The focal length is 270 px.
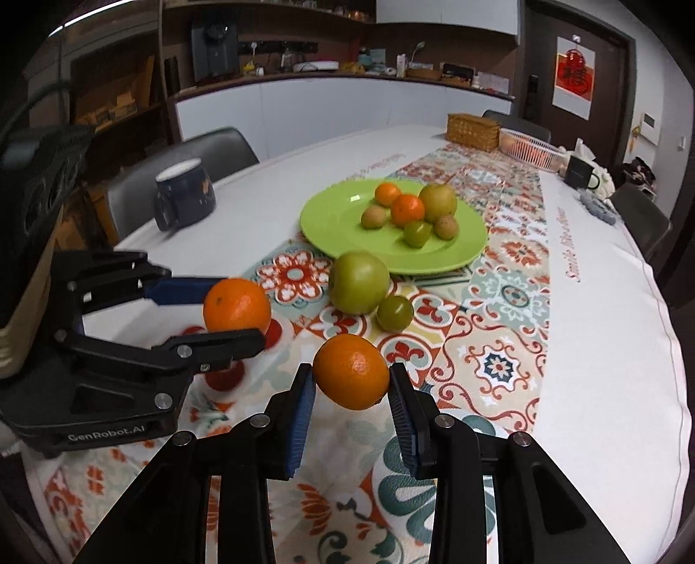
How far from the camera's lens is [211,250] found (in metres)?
0.291

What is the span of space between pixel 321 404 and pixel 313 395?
0.197ft

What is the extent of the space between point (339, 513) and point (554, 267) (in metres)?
0.343

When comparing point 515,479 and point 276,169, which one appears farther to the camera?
point 276,169

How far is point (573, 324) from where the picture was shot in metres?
0.203

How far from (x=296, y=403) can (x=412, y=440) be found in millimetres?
42

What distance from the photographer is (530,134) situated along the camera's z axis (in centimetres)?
85.6

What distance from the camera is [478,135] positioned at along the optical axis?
648mm

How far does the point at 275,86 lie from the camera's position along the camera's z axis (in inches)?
34.46

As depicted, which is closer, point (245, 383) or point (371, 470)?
point (371, 470)

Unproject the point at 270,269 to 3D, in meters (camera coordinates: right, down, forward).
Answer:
(-0.081, -0.029, 0.260)

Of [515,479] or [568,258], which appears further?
[568,258]

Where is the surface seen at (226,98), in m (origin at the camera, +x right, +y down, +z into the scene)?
(-0.484, -0.779, 0.738)

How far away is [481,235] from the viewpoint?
0.268 metres

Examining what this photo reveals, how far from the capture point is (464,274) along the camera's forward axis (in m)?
0.252

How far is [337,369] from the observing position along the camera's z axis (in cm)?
10.4

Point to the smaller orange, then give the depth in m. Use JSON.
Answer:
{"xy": [351, 370], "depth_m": 0.103}

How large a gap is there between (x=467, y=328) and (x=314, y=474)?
15.9 cm
